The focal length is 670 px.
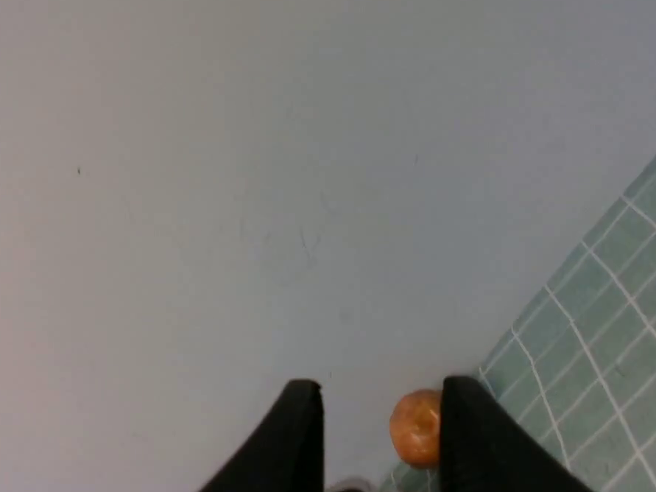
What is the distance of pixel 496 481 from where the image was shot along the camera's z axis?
81 mm

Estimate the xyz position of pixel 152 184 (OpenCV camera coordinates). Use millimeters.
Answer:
(-151, -53, 581)

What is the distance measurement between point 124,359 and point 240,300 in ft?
0.428

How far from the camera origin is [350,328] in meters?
0.615

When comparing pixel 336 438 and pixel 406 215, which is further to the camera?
pixel 336 438

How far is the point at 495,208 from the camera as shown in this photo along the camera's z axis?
565 mm

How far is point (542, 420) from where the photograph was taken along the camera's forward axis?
0.479 metres

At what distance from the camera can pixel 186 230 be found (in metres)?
0.594

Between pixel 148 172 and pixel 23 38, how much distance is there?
13.8 centimetres

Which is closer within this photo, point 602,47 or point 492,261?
point 602,47

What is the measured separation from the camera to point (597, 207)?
557mm

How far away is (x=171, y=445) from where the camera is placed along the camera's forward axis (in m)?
0.674

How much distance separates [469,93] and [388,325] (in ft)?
0.718

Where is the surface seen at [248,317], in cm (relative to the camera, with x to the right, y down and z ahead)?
(-7.3, 6.6, 61.9)

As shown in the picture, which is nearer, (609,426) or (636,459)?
(636,459)

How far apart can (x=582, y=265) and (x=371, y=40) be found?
0.251 meters

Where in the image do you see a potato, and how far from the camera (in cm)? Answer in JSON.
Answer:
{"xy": [414, 427], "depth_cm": 55.3}

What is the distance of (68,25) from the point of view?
0.538 meters
